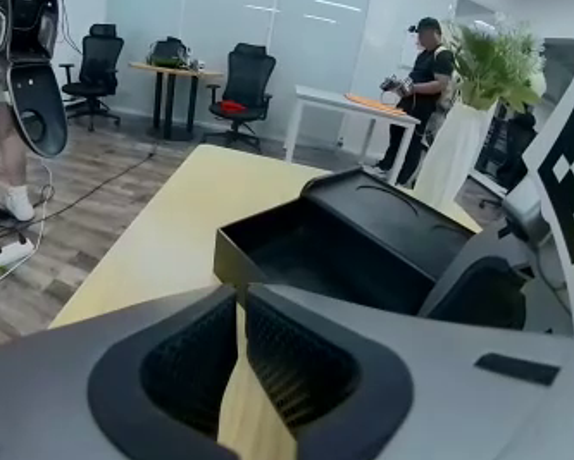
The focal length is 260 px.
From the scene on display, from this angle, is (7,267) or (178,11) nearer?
(7,267)

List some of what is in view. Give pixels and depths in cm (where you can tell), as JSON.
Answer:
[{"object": "backpack", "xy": [6, 49]}, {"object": "box", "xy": [345, 243], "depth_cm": 28.3}]

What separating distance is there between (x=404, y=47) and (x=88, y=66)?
155.42 inches

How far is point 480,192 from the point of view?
133.38 inches

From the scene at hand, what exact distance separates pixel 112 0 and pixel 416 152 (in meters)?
4.13

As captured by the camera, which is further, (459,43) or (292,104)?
(292,104)

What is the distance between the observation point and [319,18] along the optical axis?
245.4 cm

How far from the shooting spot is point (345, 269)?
296mm

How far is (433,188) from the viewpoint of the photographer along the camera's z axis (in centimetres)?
39.9

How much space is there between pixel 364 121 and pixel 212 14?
2385 millimetres

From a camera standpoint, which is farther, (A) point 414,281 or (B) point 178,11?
(B) point 178,11

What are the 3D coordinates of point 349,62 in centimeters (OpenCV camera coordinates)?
(84.5, -200.7, 279.4)

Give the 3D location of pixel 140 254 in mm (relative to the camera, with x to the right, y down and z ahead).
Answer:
(-145, 30, 242)

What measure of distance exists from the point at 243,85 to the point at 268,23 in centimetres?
91.6

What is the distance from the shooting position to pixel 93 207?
1335 mm

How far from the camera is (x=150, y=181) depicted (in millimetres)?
1733

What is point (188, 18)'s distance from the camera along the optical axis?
90.52 inches

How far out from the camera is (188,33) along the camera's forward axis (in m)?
2.41
